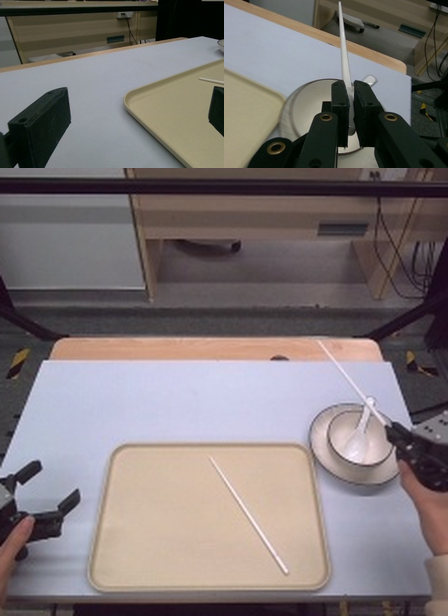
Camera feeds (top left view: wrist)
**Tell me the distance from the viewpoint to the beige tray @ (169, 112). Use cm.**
21.8

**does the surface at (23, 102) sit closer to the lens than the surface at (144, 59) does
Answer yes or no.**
Yes

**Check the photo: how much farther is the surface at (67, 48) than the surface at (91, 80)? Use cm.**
107.7

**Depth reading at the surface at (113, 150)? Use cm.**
16.9

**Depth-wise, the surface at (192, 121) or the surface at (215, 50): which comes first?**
surface at (192, 121)

